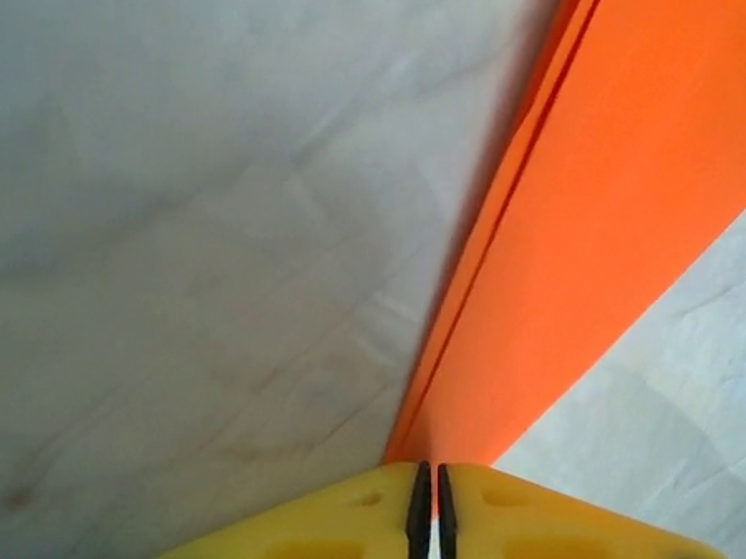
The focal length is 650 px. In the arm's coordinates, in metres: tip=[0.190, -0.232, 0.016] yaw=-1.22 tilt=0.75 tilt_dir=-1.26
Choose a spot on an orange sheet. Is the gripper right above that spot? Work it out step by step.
Orange sheet: pixel (693, 63)
Where the gripper would land: (417, 484)
Offset right in the picture: about 0.058 m
Offset up in the picture: about 0.052 m
Picture right, in the arm's axes = (cos(yaw), sin(yaw)) = (cos(-1.22), sin(-1.22)) = (0.344, -0.939)
Picture up, in the arm's axes = (-sin(yaw), cos(yaw)) = (0.939, 0.344)
Move = offset right * picture right + offset up * picture up = 0.058 * (0.344, -0.939) + 0.052 * (0.939, 0.344) = (0.069, -0.037) m
Goal = tip + move = (0.190, -0.232) + (0.069, -0.037) = (0.259, -0.269) m
Length of the move = sqrt(0.069^2 + (-0.037)^2) = 0.078 m
Lined up (within 0.02 m)? 0.078 >= 0.02, so no
